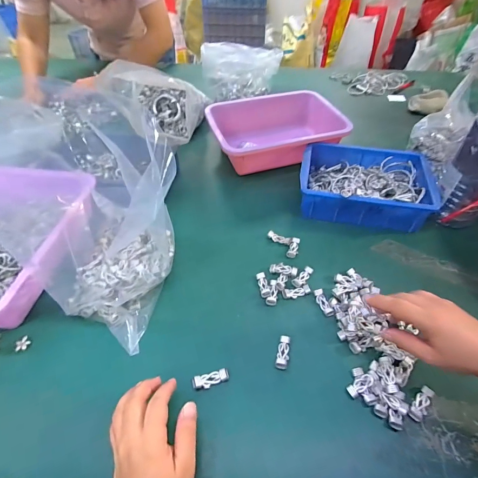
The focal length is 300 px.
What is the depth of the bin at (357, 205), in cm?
60.6
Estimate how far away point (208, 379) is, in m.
0.383
